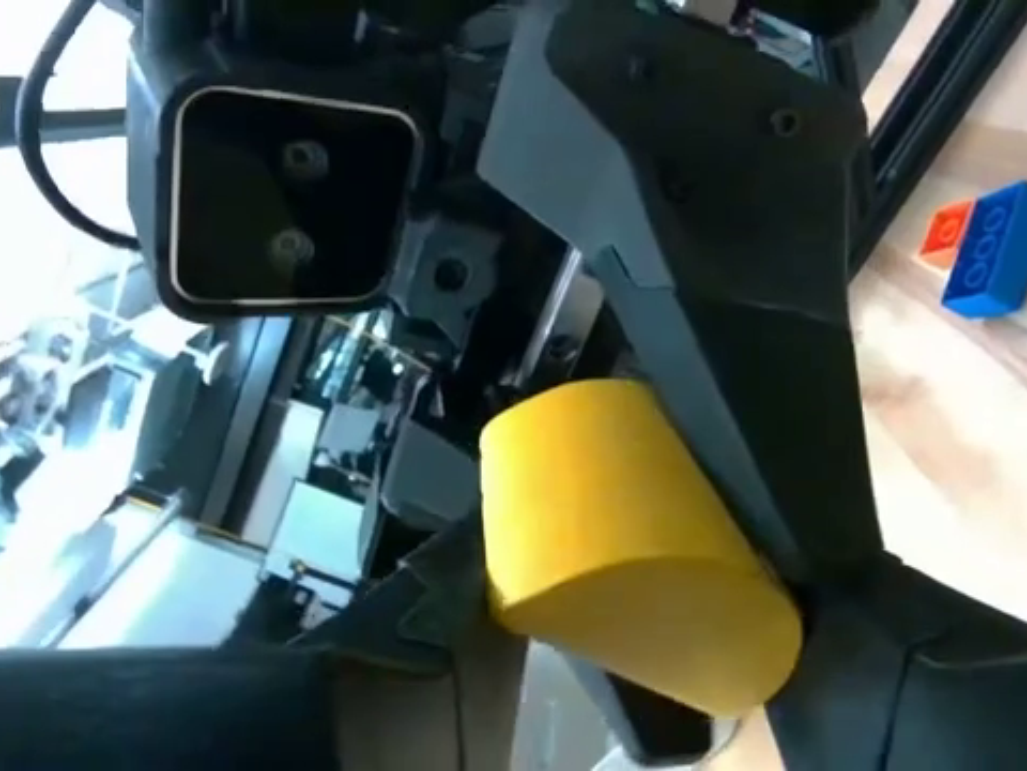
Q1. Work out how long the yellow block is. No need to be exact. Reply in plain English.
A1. I'd put the yellow block at 5 cm.

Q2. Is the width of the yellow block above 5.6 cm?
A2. No.

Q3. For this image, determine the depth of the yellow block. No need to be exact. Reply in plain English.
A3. Approximately 7 cm.

